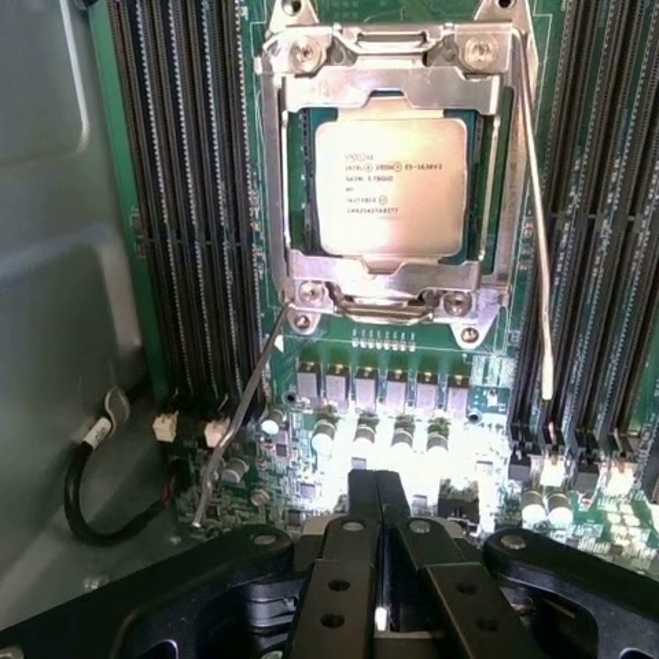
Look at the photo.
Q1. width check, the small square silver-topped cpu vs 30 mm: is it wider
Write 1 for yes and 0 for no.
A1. 1

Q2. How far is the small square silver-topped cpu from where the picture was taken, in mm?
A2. 155 mm from the camera.

